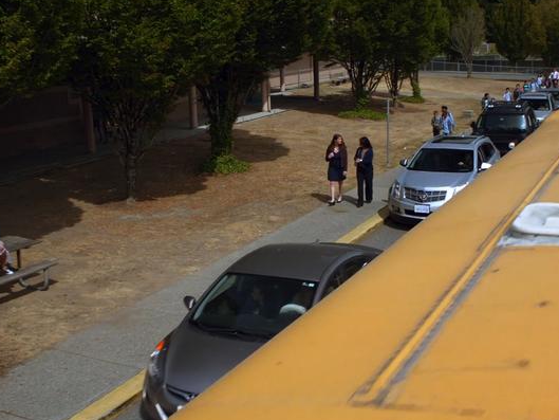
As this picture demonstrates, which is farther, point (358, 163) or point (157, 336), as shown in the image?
point (358, 163)

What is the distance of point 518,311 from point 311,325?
994mm

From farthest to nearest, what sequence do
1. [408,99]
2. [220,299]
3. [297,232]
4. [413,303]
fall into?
1. [408,99]
2. [297,232]
3. [220,299]
4. [413,303]

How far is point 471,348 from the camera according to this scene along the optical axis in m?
2.90

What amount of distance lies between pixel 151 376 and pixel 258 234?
7.82 metres

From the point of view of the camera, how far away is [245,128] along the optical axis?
2940cm

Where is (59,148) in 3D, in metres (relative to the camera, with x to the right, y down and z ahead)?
(-7.10, -1.98, 24.02)

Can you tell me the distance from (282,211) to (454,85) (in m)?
40.4

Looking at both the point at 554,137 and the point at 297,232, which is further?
the point at 297,232

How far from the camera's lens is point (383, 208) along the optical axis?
17.2 m

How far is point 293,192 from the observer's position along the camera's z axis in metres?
19.0

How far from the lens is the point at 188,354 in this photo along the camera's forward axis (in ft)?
24.1

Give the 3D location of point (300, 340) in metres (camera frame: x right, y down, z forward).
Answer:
(0.10, 0.60, 3.47)

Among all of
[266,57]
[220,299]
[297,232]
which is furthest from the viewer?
[266,57]

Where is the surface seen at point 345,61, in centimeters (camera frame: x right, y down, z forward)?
(289, -654, 3322)

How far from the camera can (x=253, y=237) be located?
14.8 meters

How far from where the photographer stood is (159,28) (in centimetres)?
1503

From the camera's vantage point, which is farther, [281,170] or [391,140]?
[391,140]

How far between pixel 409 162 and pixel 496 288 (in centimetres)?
1339

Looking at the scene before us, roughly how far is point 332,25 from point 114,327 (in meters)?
23.1

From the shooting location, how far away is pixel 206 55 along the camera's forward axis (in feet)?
53.3

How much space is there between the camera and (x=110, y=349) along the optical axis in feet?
30.9

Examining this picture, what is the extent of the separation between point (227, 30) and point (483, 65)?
60010mm
